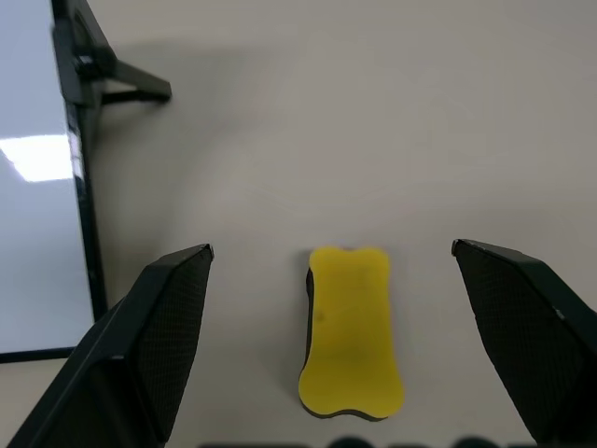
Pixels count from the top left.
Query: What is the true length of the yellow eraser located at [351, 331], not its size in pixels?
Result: around 6.9 cm
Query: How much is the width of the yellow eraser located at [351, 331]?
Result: Maybe 3.5 cm.
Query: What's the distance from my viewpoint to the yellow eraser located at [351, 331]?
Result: It's 15.4 cm away.
